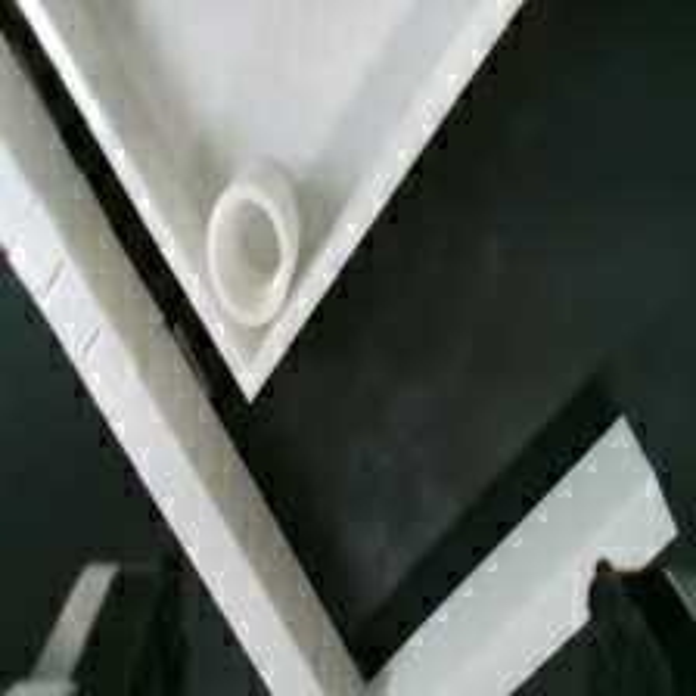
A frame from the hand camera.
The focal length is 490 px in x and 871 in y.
Could you check if the white rail at pixel [141, 436] is closer to the camera than 10 centimetres?

No

Could you check which is nearer to the camera, the square panel at pixel [358, 94] or the spot at pixel [215, 616]?

The square panel at pixel [358, 94]

Estimate the true distance between the white rail at pixel [141, 436] and the square panel at pixel [358, 94]. (Unit: cm)

12.4 centimetres

Find the distance between the spot at pixel [82, 448] and the camera. (Unit: cm)

24.4 centimetres

How far is the spot at pixel [626, 399] from me, looking through this camera (cm)?

22.6 centimetres

Depth of the spot at pixel [23, 492] from the viewer (cm)?

25.2 centimetres

